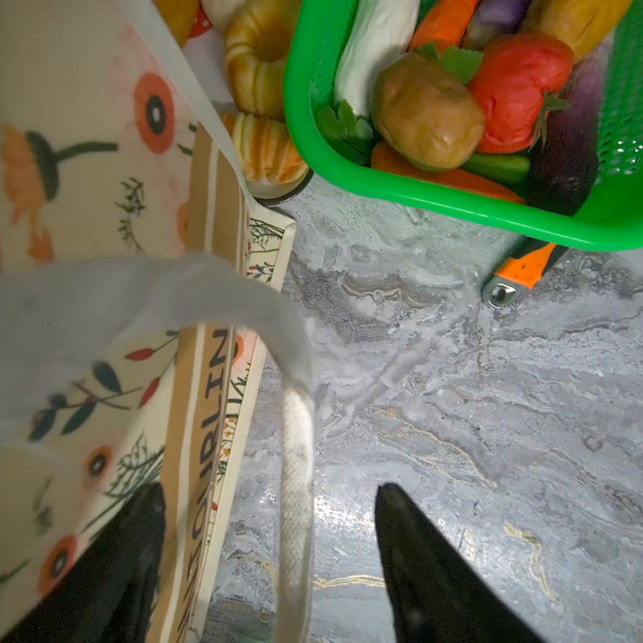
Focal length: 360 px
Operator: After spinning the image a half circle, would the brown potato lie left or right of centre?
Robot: left
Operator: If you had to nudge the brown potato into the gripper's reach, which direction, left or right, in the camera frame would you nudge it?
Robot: left
